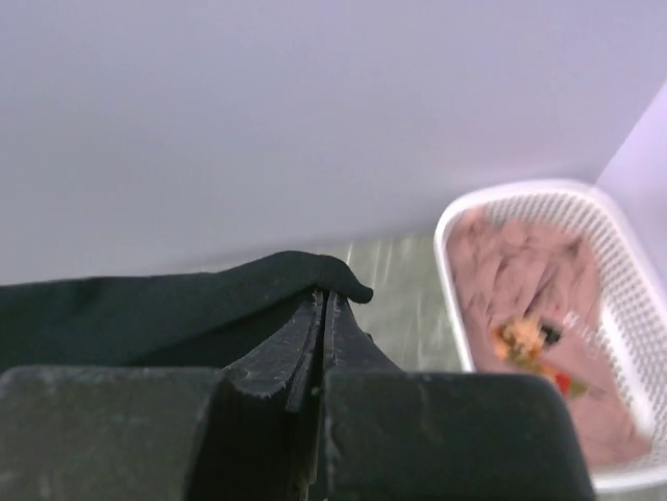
is the camera less than 30 cm away from the pink cloth seen at (x=516, y=277)

nope

How far are the pink cloth seen at (x=516, y=277) and the basket seen at (x=623, y=273) from each other (cm)? Number only.

12.8

How far is the spot at (x=266, y=183) beyond the spot at (x=324, y=82) as seen from the camera (cm)? Number only.

11.9

From where this photo was taken, how far away is the spot at (x=581, y=290) (cm)? Number only.

54.2

Estimate depth: the basket seen at (x=623, y=273). Measure in cm. Number only.

51.4

Check whether the distance from the camera to the spot at (x=79, y=265) exceeds 30 cm.

yep

Distance of the spot at (x=48, y=102) from the lens (cm)? Number only.

36.1

The spot at (x=266, y=183) is how far from the spot at (x=79, y=265) (cm)? Number only.

34.1

